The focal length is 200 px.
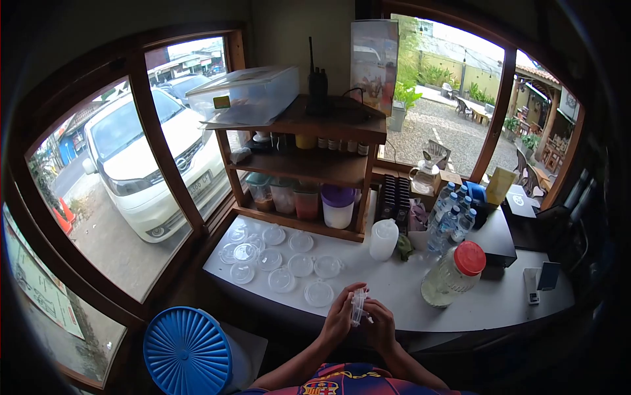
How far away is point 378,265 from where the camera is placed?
697mm

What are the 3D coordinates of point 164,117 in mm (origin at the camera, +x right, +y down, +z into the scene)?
(-1995, -993, 2037)

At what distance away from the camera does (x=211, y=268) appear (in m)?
0.679

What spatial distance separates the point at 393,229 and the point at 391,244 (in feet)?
0.186

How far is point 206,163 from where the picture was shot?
217.0 cm

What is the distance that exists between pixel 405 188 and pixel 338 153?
1.172ft

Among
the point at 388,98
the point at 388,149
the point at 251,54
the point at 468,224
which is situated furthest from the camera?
the point at 388,149

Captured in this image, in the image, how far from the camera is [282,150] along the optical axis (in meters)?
0.781

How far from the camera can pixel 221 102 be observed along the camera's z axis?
1.517 feet

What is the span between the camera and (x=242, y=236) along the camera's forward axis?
2.612 feet

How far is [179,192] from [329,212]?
1.870 feet

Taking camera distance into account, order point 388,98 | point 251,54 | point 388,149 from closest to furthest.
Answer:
point 388,98 < point 251,54 < point 388,149

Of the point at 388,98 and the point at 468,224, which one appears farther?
the point at 468,224

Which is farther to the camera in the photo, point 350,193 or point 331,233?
point 331,233

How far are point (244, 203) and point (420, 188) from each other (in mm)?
819

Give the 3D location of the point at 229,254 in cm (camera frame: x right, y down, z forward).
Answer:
(-32.9, 24.6, 71.8)

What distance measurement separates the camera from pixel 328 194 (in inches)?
27.92

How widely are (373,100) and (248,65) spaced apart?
1.962 feet

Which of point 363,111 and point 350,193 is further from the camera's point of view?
point 350,193

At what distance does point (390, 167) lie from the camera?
93.6 centimetres

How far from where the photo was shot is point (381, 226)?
2.131 feet

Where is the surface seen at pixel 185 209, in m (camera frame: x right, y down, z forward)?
(-0.485, 0.065, 0.655)

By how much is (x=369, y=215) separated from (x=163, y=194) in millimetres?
1990
